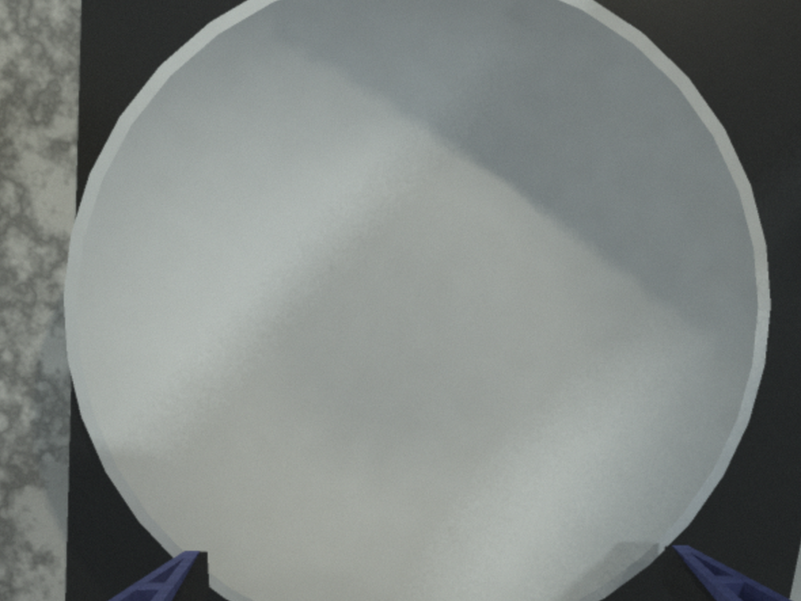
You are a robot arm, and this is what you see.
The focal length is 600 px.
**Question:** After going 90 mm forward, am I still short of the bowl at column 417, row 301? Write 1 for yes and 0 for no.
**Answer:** 0

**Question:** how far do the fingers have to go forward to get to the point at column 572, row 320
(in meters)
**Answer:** It's 0.039 m.

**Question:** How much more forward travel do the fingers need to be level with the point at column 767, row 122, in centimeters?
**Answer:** Close to 4.5 cm.

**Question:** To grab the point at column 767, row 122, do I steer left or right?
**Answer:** Pretty sure it's right.

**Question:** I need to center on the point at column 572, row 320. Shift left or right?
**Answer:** Right for the point at column 572, row 320.

